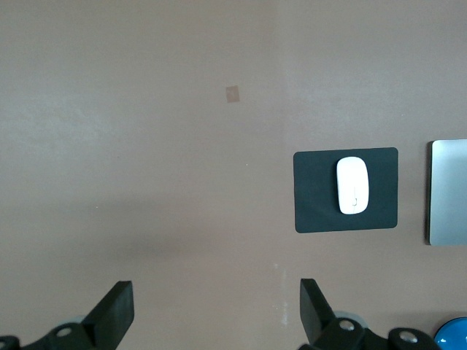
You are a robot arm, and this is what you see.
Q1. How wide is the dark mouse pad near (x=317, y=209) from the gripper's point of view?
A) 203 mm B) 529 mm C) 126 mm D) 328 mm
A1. A)

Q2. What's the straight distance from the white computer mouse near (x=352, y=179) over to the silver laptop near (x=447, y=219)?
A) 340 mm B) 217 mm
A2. B)

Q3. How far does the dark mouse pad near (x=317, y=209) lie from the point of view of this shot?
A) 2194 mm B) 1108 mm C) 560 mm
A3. C)

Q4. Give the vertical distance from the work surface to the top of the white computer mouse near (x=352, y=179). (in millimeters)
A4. 19 mm.

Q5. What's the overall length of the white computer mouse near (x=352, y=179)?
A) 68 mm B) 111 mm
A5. B)

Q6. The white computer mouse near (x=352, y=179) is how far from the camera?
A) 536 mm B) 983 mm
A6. A)

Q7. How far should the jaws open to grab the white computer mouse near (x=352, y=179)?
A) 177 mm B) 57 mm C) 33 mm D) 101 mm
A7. B)

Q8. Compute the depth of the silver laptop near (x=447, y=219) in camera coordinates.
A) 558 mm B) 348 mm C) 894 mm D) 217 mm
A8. A)

